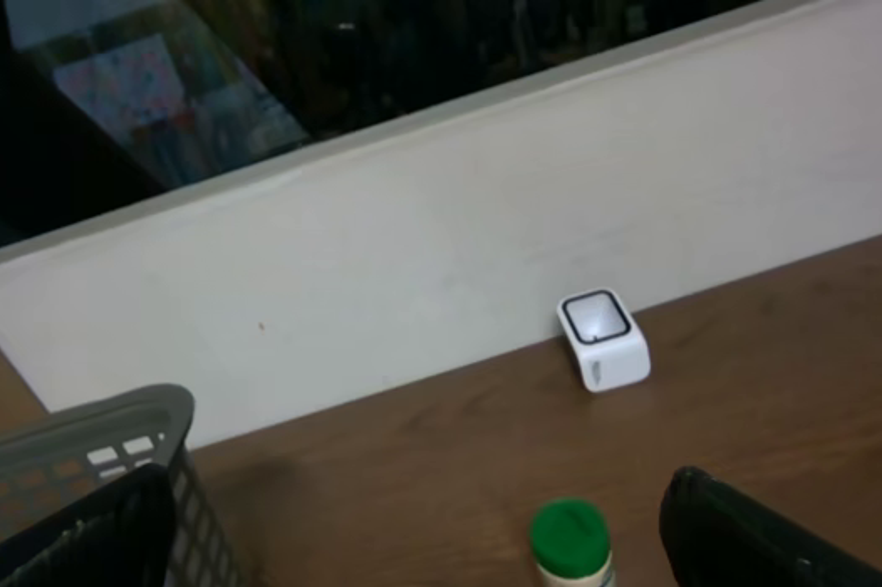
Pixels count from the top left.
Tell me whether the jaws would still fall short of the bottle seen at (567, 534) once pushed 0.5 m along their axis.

No

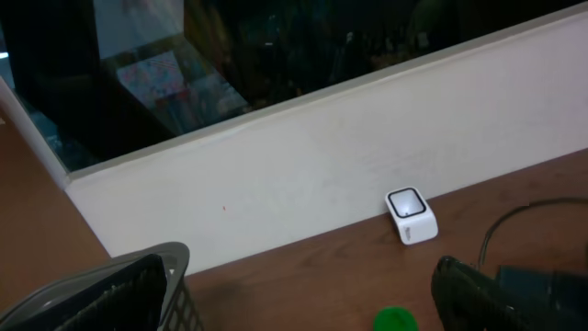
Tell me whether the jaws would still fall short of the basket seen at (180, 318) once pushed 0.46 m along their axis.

No

